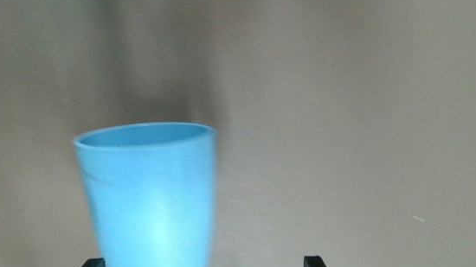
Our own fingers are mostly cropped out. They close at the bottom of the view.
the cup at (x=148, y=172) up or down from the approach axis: Up.
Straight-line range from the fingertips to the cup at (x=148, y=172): 0.053 metres.
